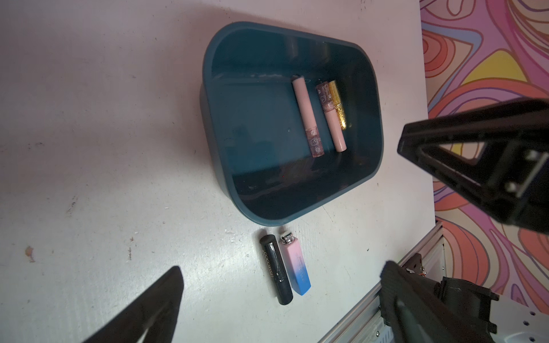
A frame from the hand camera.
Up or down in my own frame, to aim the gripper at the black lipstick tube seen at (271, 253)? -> down
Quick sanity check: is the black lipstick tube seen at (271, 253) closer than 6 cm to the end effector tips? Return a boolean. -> false
